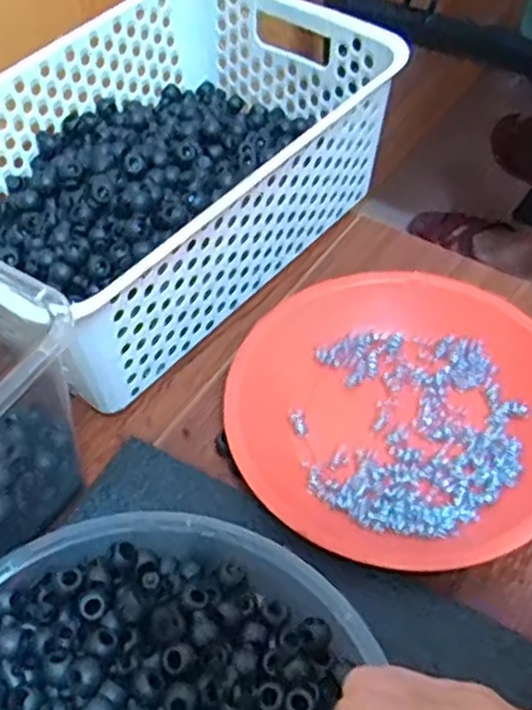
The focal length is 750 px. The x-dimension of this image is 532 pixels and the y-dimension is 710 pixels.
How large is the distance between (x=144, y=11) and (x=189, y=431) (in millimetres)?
316

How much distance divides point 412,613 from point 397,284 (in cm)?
20.8

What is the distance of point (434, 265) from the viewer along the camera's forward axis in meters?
0.539

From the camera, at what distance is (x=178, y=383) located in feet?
1.557

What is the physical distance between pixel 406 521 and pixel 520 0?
1.242 m

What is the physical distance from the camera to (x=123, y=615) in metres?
0.344

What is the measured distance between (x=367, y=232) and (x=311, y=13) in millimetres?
153

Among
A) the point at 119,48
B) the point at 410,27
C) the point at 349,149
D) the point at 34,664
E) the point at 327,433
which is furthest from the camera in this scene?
the point at 410,27

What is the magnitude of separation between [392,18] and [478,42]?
0.099 m

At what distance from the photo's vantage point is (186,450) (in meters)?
0.439

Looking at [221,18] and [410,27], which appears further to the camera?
[410,27]

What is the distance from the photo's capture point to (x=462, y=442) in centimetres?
42.9

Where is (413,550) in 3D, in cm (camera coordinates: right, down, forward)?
(7.5, 9.9, 38.0)

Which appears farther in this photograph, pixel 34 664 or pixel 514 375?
pixel 514 375

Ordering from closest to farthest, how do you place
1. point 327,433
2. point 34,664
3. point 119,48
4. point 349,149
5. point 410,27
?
point 34,664
point 327,433
point 349,149
point 119,48
point 410,27

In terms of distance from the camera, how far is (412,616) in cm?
36.9

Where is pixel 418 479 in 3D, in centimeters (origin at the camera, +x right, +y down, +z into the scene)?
(8.5, 6.9, 41.6)

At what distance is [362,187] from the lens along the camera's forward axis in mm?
548

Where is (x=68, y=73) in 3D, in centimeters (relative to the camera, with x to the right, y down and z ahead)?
(-13.9, -19.7, 52.7)

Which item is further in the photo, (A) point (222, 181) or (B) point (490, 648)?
(A) point (222, 181)

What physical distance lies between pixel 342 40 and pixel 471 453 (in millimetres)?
292

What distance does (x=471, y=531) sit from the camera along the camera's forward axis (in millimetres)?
387

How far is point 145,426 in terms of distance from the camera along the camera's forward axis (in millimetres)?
455
